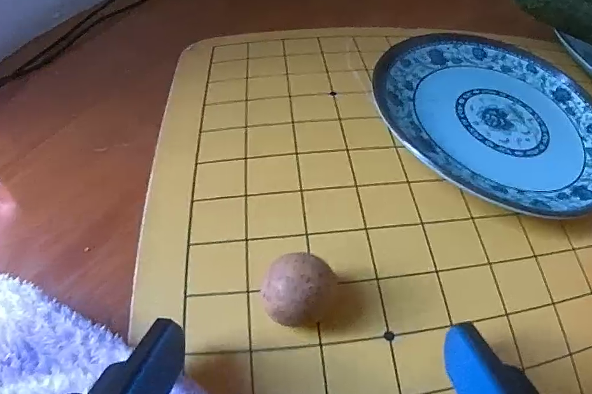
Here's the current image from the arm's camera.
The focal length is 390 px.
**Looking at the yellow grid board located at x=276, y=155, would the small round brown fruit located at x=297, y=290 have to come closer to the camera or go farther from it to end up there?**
farther

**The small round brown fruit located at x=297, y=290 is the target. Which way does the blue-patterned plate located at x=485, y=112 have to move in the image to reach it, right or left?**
left

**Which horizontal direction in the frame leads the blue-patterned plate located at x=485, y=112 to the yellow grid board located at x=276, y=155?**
left

